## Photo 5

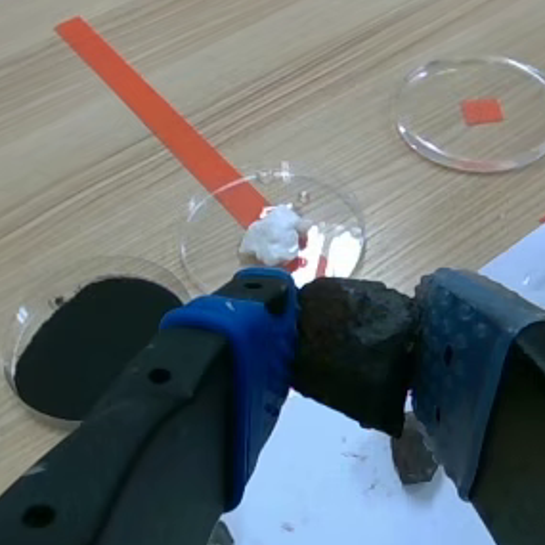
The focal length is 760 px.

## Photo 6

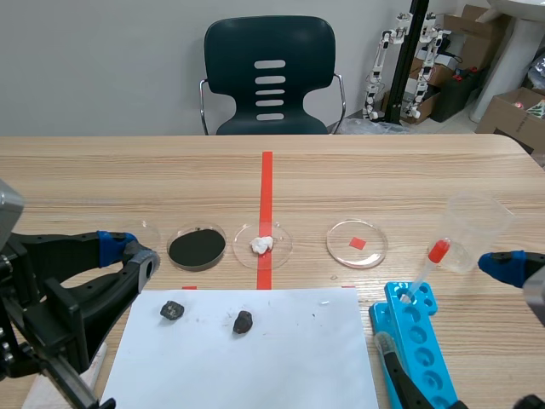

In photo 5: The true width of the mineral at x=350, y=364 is 2.3 cm.
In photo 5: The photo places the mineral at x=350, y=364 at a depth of 14.5 cm.
